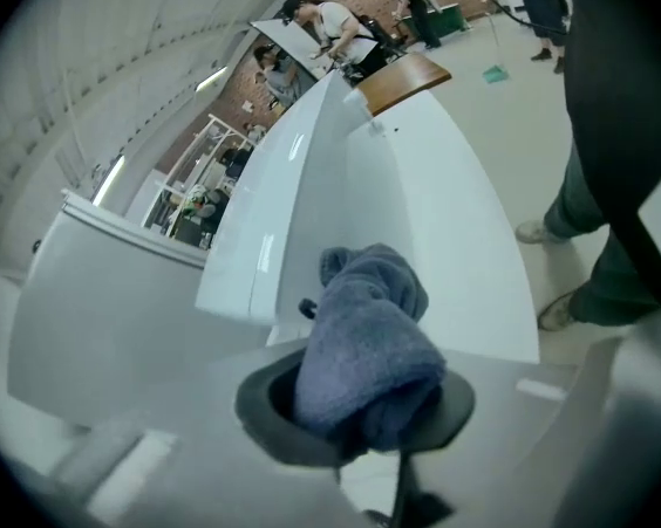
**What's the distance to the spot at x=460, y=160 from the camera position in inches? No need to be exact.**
11

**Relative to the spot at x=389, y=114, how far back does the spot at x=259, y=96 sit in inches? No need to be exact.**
110

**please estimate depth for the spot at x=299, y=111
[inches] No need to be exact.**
9

